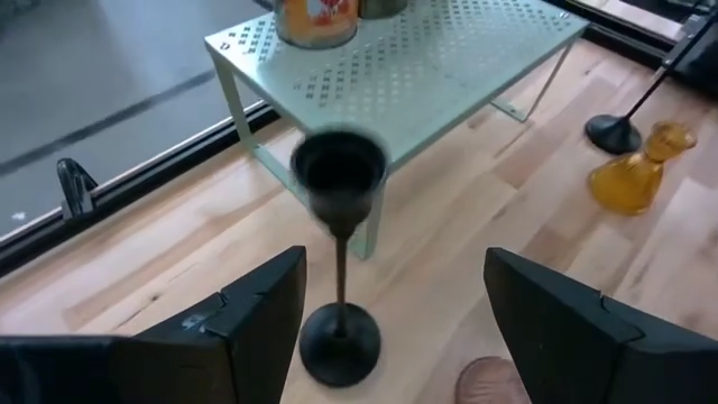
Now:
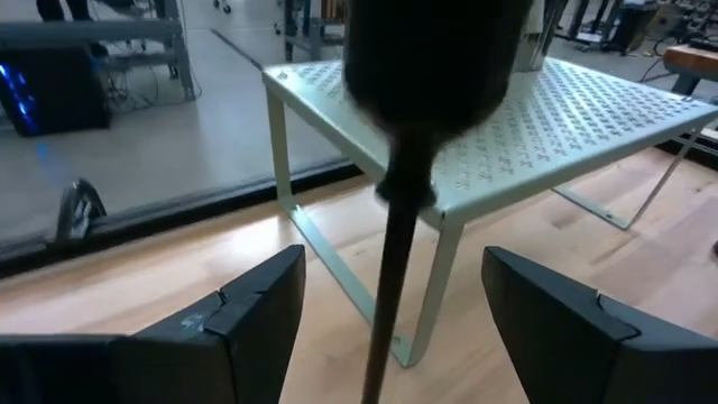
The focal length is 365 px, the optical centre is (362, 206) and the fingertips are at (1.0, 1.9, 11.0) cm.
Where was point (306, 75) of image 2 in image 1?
[246, 40]
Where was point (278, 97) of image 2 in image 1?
[225, 66]
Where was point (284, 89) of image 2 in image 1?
[229, 62]
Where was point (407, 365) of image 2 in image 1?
[364, 258]
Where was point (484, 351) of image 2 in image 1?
[416, 237]
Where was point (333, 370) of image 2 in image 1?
[314, 273]
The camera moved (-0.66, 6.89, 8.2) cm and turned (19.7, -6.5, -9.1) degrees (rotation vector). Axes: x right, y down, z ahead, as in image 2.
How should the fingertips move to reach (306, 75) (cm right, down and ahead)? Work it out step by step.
Same point in image 1: (246, 40)
Lens distortion: small
Without the rotation = (246, 40) rotated by (-19.7, 6.5, 9.1) degrees = (314, 167)
Shift in y = 167 − 75 = 92 px
Pixels from centre = 167 − 206 = -39 px
Depth = (focal length × move down − pixels from centre × move ahead) / shift = (365 × 6.89 − (-39) × 8.2) / 92 = (2514.85 − (-319.8)) / 92 = 2834.65 / 92 = 30.8 cm
Right of the camera = (x − centre x) × depth / focal length = (306 − 362) × 30.8 / 365 = -4.7 cm
Down from the camera = (y − centre y) × depth / focal length = (75 − 206) × 30.8 / 365 = -11.1 cm
From the fingertips = (right, down, depth) − fingertips = (-4.7, -11.1, 30.8) − (1.0, 1.9, 11.0) = (-5.7, -13.0, 19.8) cm
Is that point where the fingertips would close? no
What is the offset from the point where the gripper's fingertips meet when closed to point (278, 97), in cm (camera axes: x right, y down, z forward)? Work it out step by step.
Same point in image 1: (225, 66)
Lens distortion: small
Without the rotation = (225, 66) rotated by (-19.7, 6.5, 9.1) degrees = (290, 185)
Shift in y = 185 − 97 = 88 px
Pixels from centre = 185 − 206 = -21 px
Depth = (focal length × move down − pixels from centre × move ahead) / shift = (365 × 6.89 − (-21) × 8.2) / 88 = (2514.85 − (-172.2)) / 88 = 2687.05 / 88 = 30.5 cm
Right of the camera = (x − centre x) × depth / focal length = (278 − 362) × 30.5 / 365 = -7.0 cm
Down from the camera = (y − centre y) × depth / focal length = (97 − 206) × 30.5 / 365 = -9.1 cm
From the fingertips = (right, down, depth) − fingertips = (-7.0, -9.1, 30.5) − (1.0, 1.9, 11.0) = (-8.0, -11.0, 19.5) cm
Is that point where the fingertips would close? no
